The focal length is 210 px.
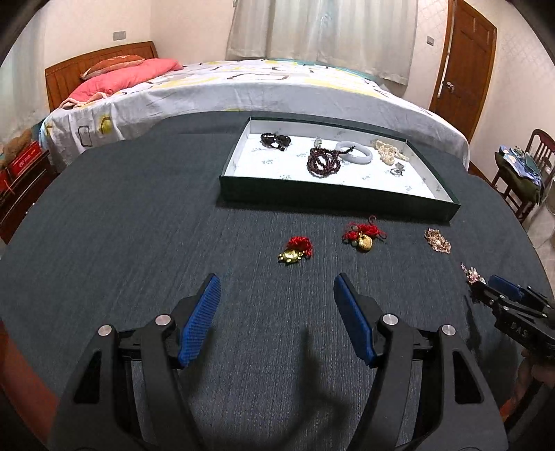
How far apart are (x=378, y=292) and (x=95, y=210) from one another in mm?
361

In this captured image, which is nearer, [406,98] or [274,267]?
[274,267]

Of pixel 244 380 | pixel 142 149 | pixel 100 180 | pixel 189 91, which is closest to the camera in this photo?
pixel 244 380

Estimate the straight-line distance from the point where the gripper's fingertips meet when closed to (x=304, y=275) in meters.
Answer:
0.06

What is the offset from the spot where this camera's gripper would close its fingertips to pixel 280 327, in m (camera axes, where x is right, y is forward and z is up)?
(0.002, 0.018, -0.043)

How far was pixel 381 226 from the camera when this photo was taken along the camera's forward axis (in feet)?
0.76

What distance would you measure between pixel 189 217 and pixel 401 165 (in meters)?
0.34

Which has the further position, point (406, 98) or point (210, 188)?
point (406, 98)

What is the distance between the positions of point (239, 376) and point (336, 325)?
83 mm

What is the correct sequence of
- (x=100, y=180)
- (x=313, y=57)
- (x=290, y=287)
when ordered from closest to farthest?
(x=290, y=287) < (x=100, y=180) < (x=313, y=57)

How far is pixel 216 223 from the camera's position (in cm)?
21.8

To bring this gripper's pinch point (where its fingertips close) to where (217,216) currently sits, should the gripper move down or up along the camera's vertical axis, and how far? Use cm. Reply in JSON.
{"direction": "up", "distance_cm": 4.3}

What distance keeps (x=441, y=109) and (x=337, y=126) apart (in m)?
2.24

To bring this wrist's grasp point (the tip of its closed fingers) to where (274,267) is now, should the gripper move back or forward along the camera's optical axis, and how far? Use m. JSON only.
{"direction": "forward", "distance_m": 0.056}

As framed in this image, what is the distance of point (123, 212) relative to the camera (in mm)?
221

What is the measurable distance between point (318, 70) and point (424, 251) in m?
1.36

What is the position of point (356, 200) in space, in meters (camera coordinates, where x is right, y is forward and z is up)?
(0.089, 0.230, 0.027)

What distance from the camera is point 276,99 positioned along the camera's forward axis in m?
0.54

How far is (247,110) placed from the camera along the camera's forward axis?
0.54 meters

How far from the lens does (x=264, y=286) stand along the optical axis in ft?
0.57

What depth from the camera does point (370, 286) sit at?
176 millimetres

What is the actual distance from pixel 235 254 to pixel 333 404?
15.3cm

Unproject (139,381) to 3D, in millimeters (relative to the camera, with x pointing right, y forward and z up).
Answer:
(-103, 102, -118)

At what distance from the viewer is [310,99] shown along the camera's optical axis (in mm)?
528

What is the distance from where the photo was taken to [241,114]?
1.650 feet

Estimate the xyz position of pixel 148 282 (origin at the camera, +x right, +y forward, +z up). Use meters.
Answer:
(-0.116, 0.163, -0.053)

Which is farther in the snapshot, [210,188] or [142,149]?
[142,149]
